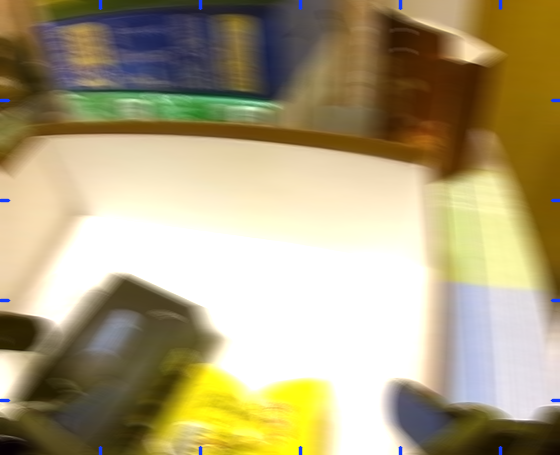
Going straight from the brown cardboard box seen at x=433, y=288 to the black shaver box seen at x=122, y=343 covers 7.4 in.
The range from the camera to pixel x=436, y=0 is 21.6 in.
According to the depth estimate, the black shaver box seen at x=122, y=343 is 9.5 in from the camera.
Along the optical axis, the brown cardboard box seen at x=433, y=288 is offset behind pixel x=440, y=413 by 4.0 in.
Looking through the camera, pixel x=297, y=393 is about 8.8 in away.
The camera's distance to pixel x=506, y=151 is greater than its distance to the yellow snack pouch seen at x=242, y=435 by 12.0 in.
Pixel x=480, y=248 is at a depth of 13.7 in.
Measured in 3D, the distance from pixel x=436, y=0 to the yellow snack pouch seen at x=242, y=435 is 25.8 in.
